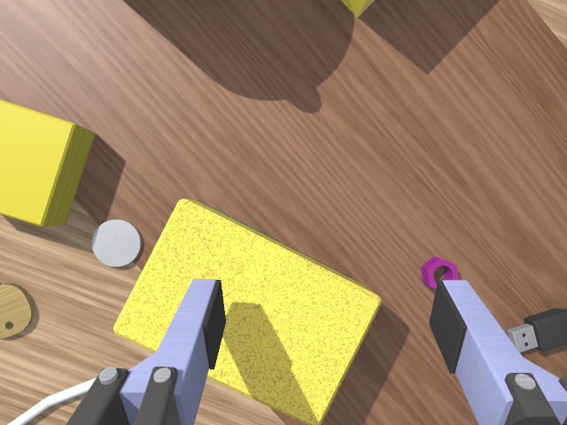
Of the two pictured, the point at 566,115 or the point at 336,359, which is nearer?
the point at 336,359

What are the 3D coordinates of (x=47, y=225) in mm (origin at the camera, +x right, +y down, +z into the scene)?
(-111, 6, 175)

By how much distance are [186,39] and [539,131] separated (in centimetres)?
20.0

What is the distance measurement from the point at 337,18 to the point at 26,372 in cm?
24.8

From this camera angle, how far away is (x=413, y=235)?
20.5 cm

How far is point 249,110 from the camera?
0.650ft

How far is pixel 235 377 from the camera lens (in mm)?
164

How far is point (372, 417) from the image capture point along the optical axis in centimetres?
20.5

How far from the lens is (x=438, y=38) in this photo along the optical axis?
0.205 m

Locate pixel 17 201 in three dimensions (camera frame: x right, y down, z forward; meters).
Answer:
(-0.121, -0.005, 0.169)

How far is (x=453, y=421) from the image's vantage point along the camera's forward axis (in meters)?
0.208

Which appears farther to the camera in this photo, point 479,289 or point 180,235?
point 479,289

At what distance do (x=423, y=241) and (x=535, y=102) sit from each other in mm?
100

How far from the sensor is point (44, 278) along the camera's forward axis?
0.194 meters

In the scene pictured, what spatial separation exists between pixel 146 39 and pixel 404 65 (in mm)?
138

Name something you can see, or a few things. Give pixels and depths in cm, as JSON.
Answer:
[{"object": "plug", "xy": [541, 331], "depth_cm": 20.0}, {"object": "nut", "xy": [432, 266], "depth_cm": 19.7}, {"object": "coin", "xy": [116, 243], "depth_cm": 19.3}, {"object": "block", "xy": [40, 165], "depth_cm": 17.0}, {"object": "sponge", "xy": [267, 307], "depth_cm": 16.5}]

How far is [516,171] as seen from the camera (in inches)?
8.21
